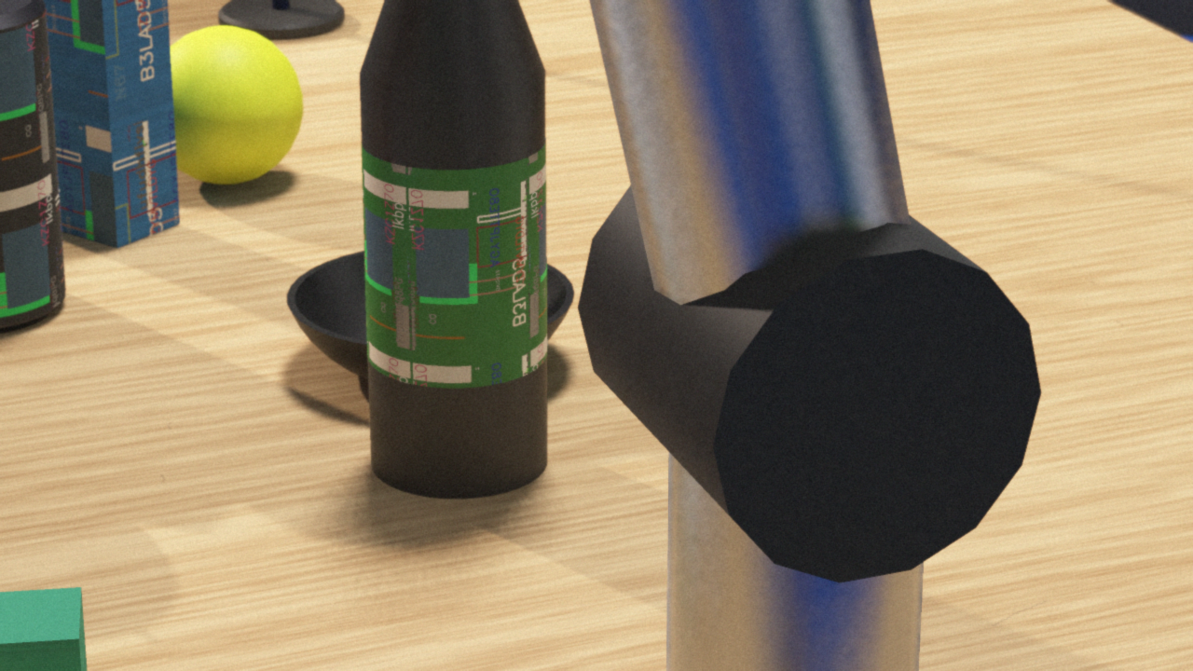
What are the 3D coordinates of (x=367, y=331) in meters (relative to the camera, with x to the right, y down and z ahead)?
(-0.076, -0.001, 0.996)

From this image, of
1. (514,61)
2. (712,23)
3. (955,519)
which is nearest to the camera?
(712,23)

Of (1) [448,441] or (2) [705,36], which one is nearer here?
(2) [705,36]

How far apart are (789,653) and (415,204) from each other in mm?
290

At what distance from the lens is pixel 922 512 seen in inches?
27.20

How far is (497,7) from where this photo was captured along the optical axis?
3.103 feet

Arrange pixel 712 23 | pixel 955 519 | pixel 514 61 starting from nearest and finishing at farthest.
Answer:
pixel 712 23 → pixel 955 519 → pixel 514 61

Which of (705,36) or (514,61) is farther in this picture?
(514,61)

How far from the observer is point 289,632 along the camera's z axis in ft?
2.976

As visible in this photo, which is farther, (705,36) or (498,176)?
(498,176)

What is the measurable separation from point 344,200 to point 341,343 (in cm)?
22.2

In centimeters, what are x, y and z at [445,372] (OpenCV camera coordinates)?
(-4.9, 1.2, 97.6)

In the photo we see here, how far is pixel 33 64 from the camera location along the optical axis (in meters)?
1.099

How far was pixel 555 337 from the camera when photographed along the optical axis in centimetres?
112.3

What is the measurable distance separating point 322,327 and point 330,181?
0.659ft

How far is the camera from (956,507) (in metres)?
0.694

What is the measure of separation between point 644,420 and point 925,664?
20.8cm

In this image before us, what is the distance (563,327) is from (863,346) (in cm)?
46.9

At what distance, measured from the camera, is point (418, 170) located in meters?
0.952

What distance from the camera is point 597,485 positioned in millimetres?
1004

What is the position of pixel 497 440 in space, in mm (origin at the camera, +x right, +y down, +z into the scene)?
(-33, 34, 989)

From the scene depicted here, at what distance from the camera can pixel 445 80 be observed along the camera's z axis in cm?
94.1

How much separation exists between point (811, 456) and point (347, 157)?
0.667 metres
